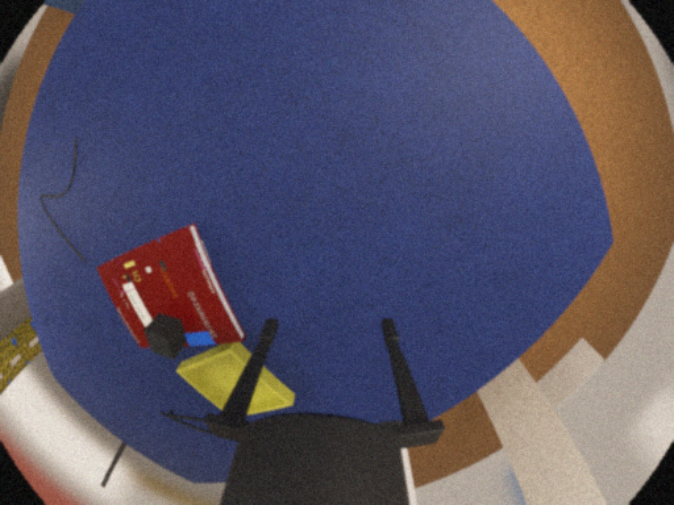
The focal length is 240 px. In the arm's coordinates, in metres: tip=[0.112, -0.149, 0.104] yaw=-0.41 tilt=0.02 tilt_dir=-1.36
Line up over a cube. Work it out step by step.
Cube: pixel (166, 336)
Where the gripper would land: (331, 289)
Gap right in the image ≈ -0.165 m
Gap up in the image ≈ -0.036 m
Image right, in the arm's axes = (cos(yaw), sin(yaw)) = (cos(-0.41), sin(-0.41)) = (0.917, -0.399)
Image up, in the arm's axes = (-sin(yaw), cos(yaw)) = (0.399, 0.917)
Move = gap right × image right + gap up × image up = -0.165 × (0.917, -0.399) + (-0.036) × (0.399, 0.917) = (-0.166, 0.033) m
New position = tip + move = (0.112, -0.149) + (-0.166, 0.033) = (-0.054, -0.116) m
Length of the move = √((-0.166)² + 0.033²) = 0.169 m
Lined up before the move (within 0.02 m)? 0.169 ≥ 0.02, so no
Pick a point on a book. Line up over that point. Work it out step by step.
Book: pixel (171, 289)
Where the gripper would land: (331, 289)
Gap right in the image ≈ -0.164 m
Gap up in the image ≈ 0.001 m
Image right, in the arm's axes = (cos(yaw), sin(yaw)) = (cos(-0.41), sin(-0.41)) = (0.917, -0.399)
Image up, in the arm's axes = (-sin(yaw), cos(yaw)) = (0.399, 0.917)
Move = gap right × image right + gap up × image up = -0.164 × (0.917, -0.399) + 0.001 × (0.399, 0.917) = (-0.150, 0.066) m
New position = tip + move = (0.112, -0.149) + (-0.150, 0.066) = (-0.038, -0.083) m
Length of the move = √((-0.150)² + 0.066²) = 0.164 m
Lined up before the move (within 0.02 m)? 0.164 ≥ 0.02, so no
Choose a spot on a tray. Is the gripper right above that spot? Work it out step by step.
Tray: pixel (227, 374)
Where the gripper would land: (331, 289)
Gap right in the image ≈ -0.137 m
Gap up in the image ≈ -0.127 m
Image right, in the arm's axes = (cos(yaw), sin(yaw)) = (cos(-0.41), sin(-0.41)) = (0.917, -0.399)
Image up, in the arm's axes = (-sin(yaw), cos(yaw)) = (0.399, 0.917)
Move = gap right × image right + gap up × image up = -0.137 × (0.917, -0.399) + (-0.127) × (0.399, 0.917) = (-0.176, -0.062) m
New position = tip + move = (0.112, -0.149) + (-0.176, -0.062) = (-0.064, -0.211) m
Length of the move = √((-0.176)² + (-0.062)²) = 0.187 m
Lined up (within 0.02 m)? 0.187 ≥ 0.02, so no
